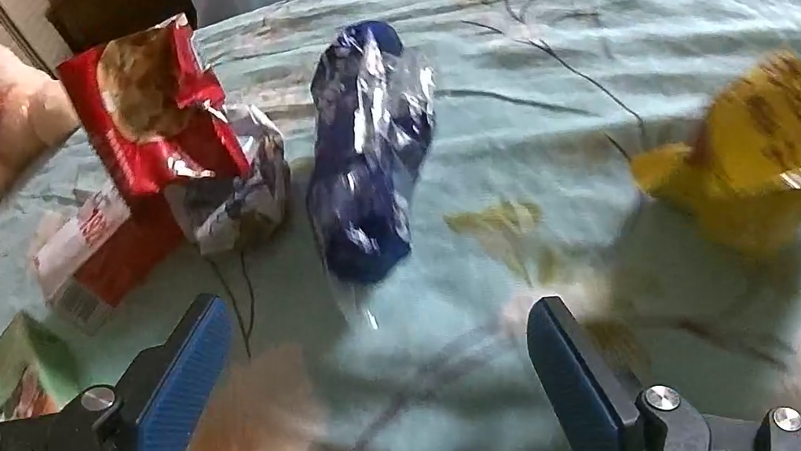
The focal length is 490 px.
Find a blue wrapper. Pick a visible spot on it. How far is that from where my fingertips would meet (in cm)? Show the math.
Where the fingertips would meet: at (378, 306), depth ≈ 12.9 cm
Blue wrapper: at (371, 89), depth ≈ 16.5 cm
Forward = object depth - fingertip depth = 16.5 - 12.9 = 3.6 cm
Right of the fingertips ≈ -0.2 cm
Down from the fingertips ≈ -6.5 cm
Total distance = sqrt(forward^2 + right^2 + down^2) = sqrt(3.6^2 + (-0.2)^2 + (-6.5)^2) = 7.4 cm
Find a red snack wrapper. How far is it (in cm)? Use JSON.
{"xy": [144, 99], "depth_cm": 16.9}
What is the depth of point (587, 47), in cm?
19.8
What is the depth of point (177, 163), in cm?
17.7
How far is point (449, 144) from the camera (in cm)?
19.3
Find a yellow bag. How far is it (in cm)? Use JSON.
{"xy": [773, 152], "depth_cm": 8.7}
